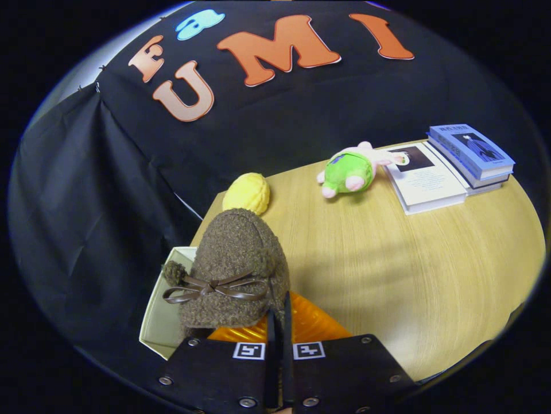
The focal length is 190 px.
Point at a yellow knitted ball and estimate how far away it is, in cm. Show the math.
Location: (247, 194)
Opposite edges: (227, 190), (270, 196)
Apparent size = √((270 − 227)² + (196 − 190)²) = 43 px
True size ≈ 13.1 cm
Depth = focal length × true size / apparent size = 190 × 13.1 / 43 = 57.9 cm
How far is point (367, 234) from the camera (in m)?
0.38
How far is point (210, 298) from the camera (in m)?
0.10
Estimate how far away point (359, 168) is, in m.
0.38
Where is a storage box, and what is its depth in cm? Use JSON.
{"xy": [160, 322], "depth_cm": 24.7}
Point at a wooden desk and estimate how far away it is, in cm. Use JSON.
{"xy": [424, 276], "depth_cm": 24.8}
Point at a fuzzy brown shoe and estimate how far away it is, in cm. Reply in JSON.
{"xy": [235, 270], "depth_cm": 12.5}
